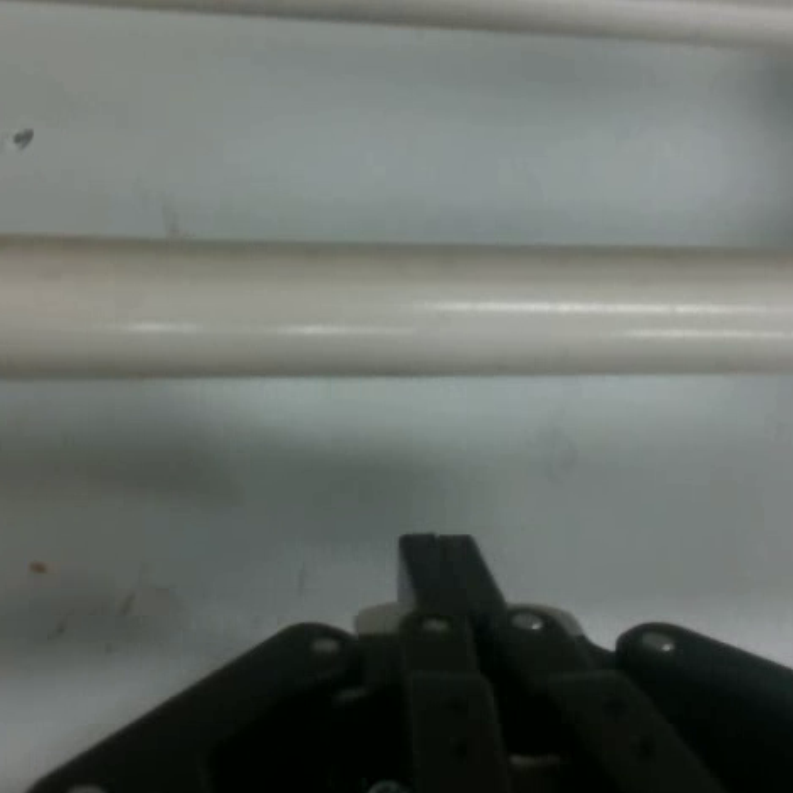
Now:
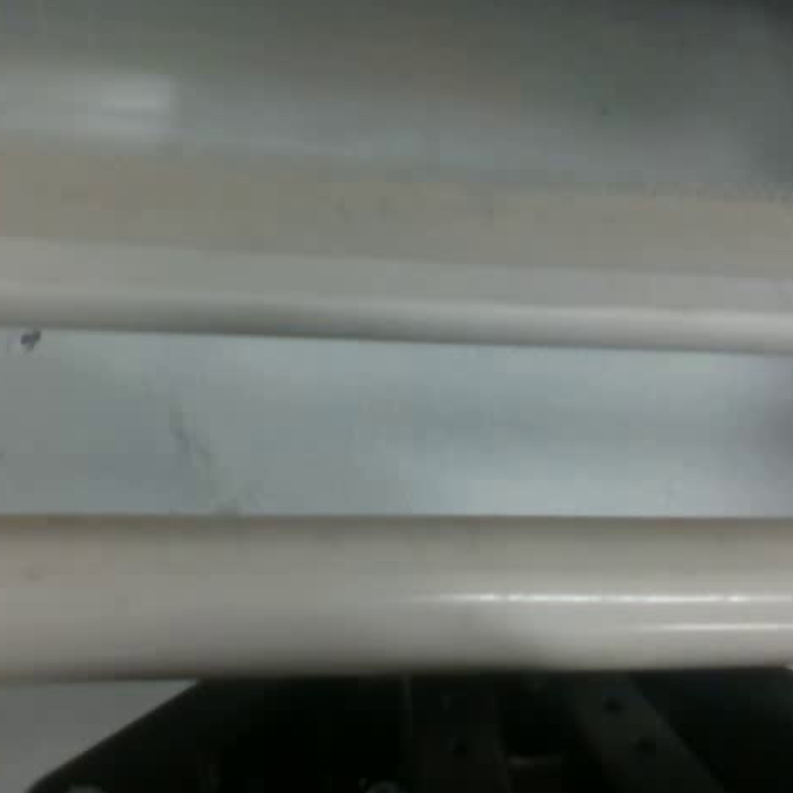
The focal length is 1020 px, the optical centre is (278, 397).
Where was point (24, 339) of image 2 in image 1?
[16, 138]
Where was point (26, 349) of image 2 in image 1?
[18, 147]
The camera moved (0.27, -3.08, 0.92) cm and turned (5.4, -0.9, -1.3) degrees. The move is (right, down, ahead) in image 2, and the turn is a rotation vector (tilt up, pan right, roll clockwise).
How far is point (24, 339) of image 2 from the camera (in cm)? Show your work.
Match in image 1: (16, 138)
Lens distortion: small
Corrected for the turn = (16, 138) rotated by (-5.4, 0.9, 1.3) degrees = (43, 233)
Parallax in y = 233 − 339 = -106 px
Pixels from centre = 233 − 397 = -164 px
Depth = (focal length × move down − pixels from centre × move ahead) ÷ parallax = (1020 × (-3.08) − (-164) × 0.92) ÷ (-106) = (-3141.6 − (-150.88)) ÷ (-106) = -2990.72 ÷ (-106) = 28.2 cm
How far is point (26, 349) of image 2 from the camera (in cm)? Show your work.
Match in image 1: (18, 147)
Lens distortion: small
Corrected for the turn = (18, 147) rotated by (-5.4, 0.9, 1.3) degrees = (44, 242)
Parallax in y = 242 − 349 = -107 px
Pixels from centre = 242 − 397 = -155 px
Depth = (focal length × move down − pixels from centre × move ahead) ÷ parallax = (1020 × (-3.08) − (-155) × 0.92) ÷ (-107) = (-3141.6 − (-142.6)) ÷ (-107) = -2999 ÷ (-107) = 28.0 cm
